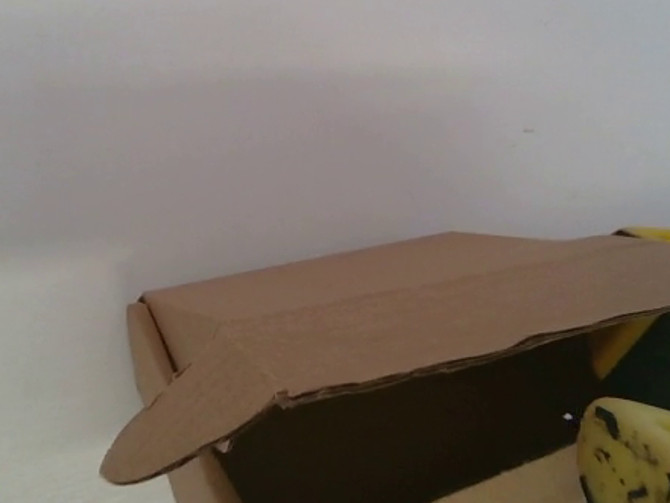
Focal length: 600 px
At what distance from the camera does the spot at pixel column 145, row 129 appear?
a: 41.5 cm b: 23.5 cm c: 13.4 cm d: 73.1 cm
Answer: b
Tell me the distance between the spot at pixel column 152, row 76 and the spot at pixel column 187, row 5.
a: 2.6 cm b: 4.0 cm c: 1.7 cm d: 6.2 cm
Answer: b
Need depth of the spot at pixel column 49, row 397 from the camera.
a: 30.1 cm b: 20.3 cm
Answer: b
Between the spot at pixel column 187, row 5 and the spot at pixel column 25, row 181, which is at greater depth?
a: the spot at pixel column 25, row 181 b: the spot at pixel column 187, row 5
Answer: b
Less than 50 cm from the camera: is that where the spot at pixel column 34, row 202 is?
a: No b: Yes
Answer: b
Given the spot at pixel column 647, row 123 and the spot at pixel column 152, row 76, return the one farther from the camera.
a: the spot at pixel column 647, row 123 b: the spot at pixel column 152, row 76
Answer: a
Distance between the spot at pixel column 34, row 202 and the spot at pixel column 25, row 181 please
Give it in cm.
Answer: 0.9 cm
